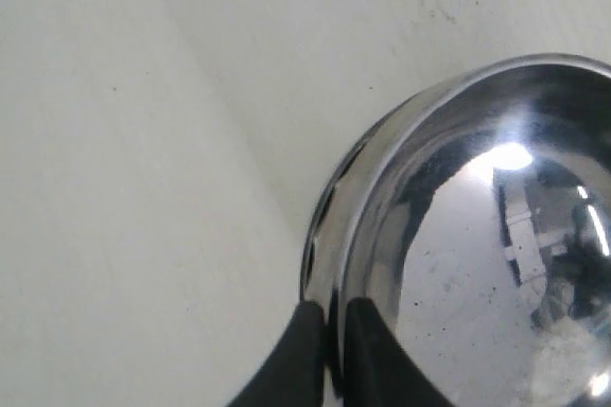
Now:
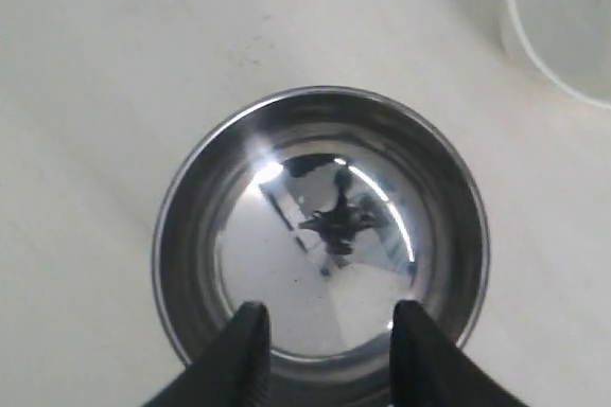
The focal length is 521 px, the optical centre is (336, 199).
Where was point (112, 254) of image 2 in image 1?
[227, 209]
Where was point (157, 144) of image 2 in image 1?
[308, 91]
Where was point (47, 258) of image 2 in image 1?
[153, 193]
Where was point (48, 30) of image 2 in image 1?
out of view
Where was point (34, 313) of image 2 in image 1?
[125, 253]
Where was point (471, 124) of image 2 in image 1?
out of view
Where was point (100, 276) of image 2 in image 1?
[207, 230]
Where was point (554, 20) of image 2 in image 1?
out of view
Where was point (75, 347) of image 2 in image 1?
[161, 305]
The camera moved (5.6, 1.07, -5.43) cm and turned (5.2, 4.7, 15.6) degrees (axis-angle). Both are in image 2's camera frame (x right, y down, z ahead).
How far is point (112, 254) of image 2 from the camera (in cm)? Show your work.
Match in image 1: (227, 209)
Lens distortion: small
Without the rotation = (227, 209) rotated by (-5.2, -4.7, -15.6) degrees = (194, 292)
Parallax in x = 194 - 112 = 82 px
Pixels from centre = 194 - 336 = -142 px
Depth = (focal length * move right - pixels from centre * move ahead) / parallax = (521 * 5.6 - (-142) * (-5.43)) / 82 = (2917.6 - 771.06) / 82 = 2146.54 / 82 = 26.2 cm
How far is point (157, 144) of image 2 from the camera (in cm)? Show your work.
Match in image 1: (308, 91)
Lens distortion: small
Without the rotation = (308, 91) rotated by (-5.2, -4.7, -15.6) degrees = (244, 155)
Parallax in x = 244 - 157 = 87 px
Pixels from centre = 244 - 336 = -92 px
Depth = (focal length * move right - pixels from centre * move ahead) / parallax = (521 * 5.6 - (-92) * (-5.43)) / 87 = (2917.6 - 499.56) / 87 = 2418.04 / 87 = 27.8 cm
